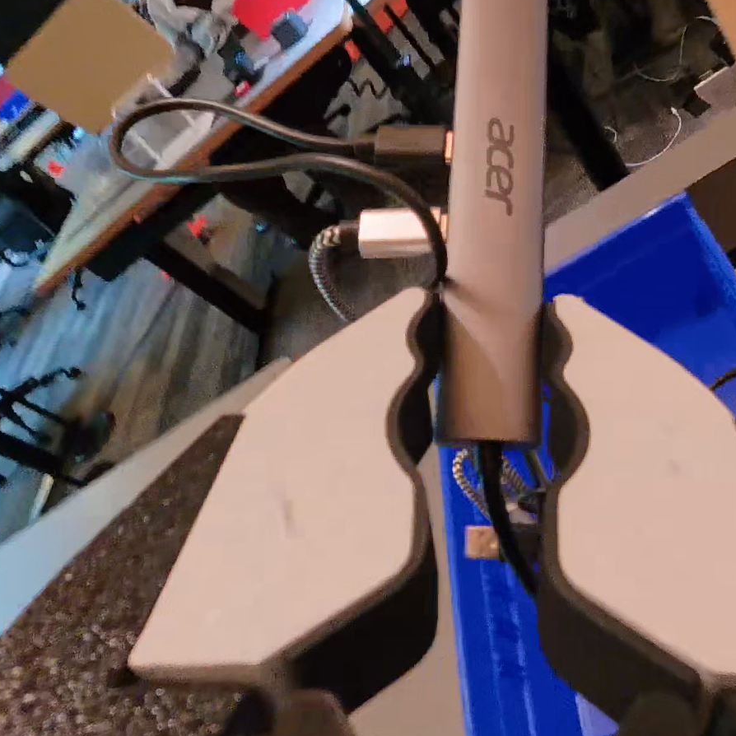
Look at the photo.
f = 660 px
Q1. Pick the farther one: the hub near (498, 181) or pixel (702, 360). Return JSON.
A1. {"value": "pixel (702, 360)"}

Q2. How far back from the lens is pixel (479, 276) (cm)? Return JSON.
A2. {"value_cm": 13.2}

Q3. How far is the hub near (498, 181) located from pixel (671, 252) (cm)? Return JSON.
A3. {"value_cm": 34.6}

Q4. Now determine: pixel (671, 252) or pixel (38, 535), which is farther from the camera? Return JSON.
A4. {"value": "pixel (38, 535)"}

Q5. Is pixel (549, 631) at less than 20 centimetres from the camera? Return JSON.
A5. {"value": true}

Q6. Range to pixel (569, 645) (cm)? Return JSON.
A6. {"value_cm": 7.0}

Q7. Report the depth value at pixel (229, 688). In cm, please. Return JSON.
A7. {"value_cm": 6.5}

